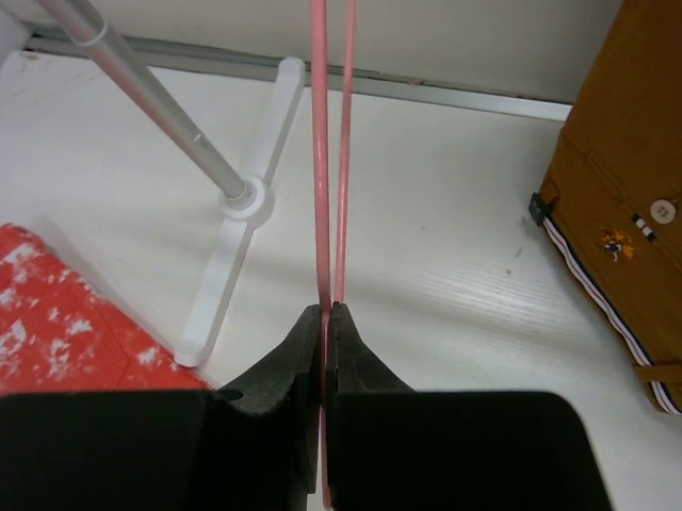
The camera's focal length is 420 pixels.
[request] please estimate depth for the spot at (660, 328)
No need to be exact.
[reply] 11 inches.
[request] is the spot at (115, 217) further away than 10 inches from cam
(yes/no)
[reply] Yes.
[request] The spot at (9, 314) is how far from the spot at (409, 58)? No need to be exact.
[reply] 21 inches.
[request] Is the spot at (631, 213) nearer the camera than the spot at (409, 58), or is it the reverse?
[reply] The spot at (631, 213).
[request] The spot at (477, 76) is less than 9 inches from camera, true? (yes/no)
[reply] No.
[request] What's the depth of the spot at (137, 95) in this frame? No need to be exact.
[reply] 11 inches.
